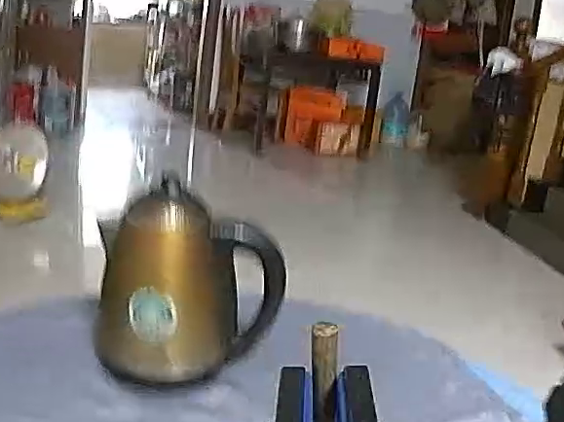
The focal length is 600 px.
Q1. Ignore everything else; how wide is the brass kettle?
1: 46.8 cm 2: 70.2 cm 3: 20.8 cm 4: 31.2 cm
A1. 3: 20.8 cm

